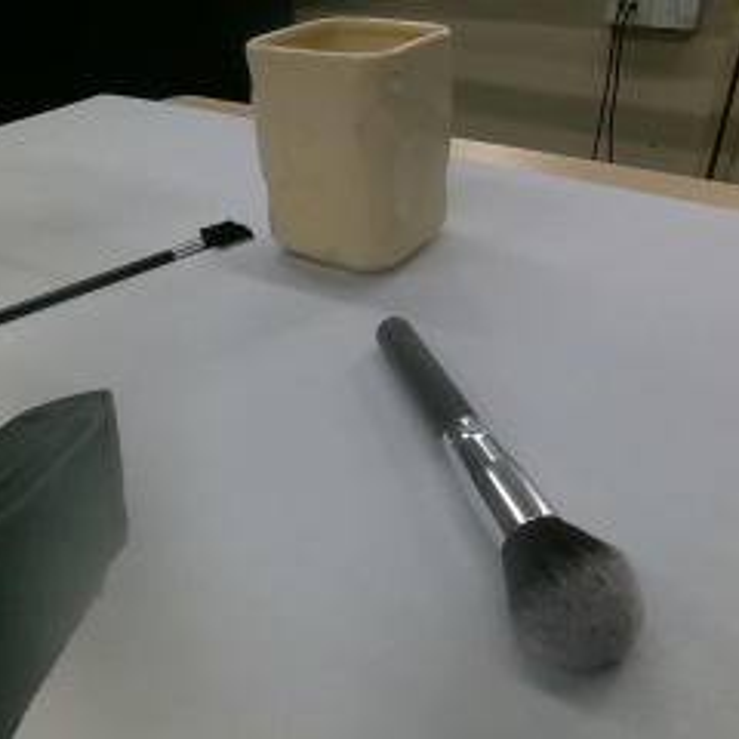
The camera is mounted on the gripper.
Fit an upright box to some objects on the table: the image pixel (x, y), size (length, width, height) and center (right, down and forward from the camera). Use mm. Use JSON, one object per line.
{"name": "makeup brush", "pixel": [574, 598], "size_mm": [157, 27, 29], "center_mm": [31, 26, 221]}

